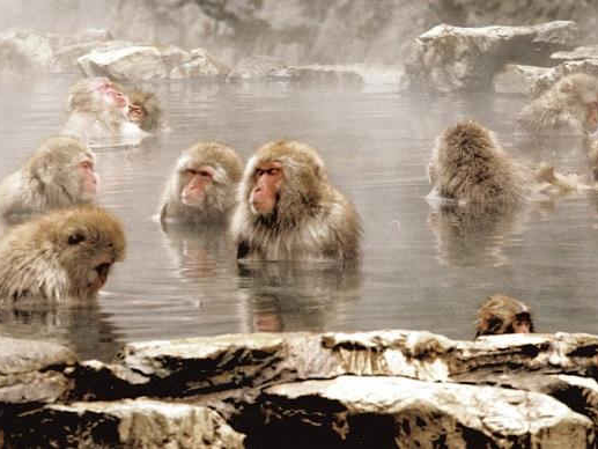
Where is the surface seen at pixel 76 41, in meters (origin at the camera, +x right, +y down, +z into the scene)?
(-4.69, -3.87, 33.87)

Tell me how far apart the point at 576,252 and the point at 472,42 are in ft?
51.1

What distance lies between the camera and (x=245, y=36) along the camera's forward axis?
31.5 m

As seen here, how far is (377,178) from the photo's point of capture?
10770 millimetres

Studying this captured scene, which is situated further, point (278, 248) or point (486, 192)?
point (486, 192)

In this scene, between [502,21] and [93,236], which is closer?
[93,236]

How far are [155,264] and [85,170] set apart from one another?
7.38 ft

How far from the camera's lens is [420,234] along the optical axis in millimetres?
8146

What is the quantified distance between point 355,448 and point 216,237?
14.0 ft

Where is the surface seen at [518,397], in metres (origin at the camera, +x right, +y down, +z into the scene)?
(0.59, 0.47, 4.34)

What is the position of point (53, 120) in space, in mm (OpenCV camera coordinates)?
(-2727, -1151, 17822)

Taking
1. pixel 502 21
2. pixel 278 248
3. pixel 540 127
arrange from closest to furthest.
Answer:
1. pixel 278 248
2. pixel 540 127
3. pixel 502 21

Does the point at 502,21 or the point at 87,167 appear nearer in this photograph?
the point at 87,167

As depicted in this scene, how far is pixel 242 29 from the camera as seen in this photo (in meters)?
31.6

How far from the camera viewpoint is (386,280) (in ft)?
21.5

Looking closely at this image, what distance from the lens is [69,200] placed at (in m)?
9.41

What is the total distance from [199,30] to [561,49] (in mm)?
11251

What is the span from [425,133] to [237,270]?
784cm

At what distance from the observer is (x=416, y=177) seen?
35.7 feet

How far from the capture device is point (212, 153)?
29.7ft

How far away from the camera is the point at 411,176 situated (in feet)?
35.8

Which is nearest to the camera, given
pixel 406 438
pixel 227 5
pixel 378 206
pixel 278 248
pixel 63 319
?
pixel 406 438

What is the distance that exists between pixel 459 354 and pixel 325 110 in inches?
574
